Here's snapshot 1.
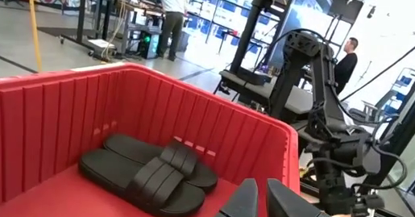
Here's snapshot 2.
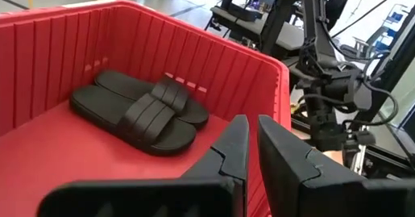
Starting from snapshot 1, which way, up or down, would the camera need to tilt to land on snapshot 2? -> down
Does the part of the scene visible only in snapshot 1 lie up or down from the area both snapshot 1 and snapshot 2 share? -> up
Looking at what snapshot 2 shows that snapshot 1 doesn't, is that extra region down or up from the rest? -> down
